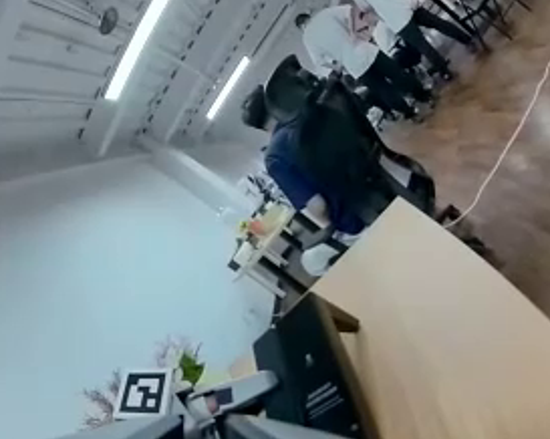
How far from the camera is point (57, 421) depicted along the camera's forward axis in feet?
3.132

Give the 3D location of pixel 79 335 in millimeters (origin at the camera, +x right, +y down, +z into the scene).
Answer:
(-1084, 641, 1393)

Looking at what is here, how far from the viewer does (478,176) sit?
1805 millimetres

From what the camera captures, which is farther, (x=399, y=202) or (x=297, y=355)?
(x=399, y=202)

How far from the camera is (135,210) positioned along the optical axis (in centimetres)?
282.3

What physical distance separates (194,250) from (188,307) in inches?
32.75

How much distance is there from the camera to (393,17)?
293.9cm

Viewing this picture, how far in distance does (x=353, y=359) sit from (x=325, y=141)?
0.962m

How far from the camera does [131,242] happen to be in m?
2.384

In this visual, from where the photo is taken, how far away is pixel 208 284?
8.794 ft

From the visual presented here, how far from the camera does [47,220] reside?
185.8cm

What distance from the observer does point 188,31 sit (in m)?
3.677

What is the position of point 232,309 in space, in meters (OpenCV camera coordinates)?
(-0.365, 0.805, 2.644)

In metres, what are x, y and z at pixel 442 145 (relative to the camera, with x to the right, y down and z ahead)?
(1.376, -0.616, 2.470)

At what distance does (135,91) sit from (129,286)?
266.9cm

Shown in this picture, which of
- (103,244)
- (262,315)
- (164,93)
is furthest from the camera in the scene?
(164,93)

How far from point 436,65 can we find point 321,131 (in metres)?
2.843

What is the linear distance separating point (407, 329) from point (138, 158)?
4034 millimetres

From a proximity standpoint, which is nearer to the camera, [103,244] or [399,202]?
[399,202]

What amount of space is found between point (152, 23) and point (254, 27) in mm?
3374

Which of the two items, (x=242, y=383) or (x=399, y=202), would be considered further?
(x=399, y=202)

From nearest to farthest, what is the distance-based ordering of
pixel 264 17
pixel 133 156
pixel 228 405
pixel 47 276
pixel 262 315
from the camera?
pixel 228 405 < pixel 47 276 < pixel 262 315 < pixel 133 156 < pixel 264 17

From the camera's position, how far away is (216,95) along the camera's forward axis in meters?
4.810
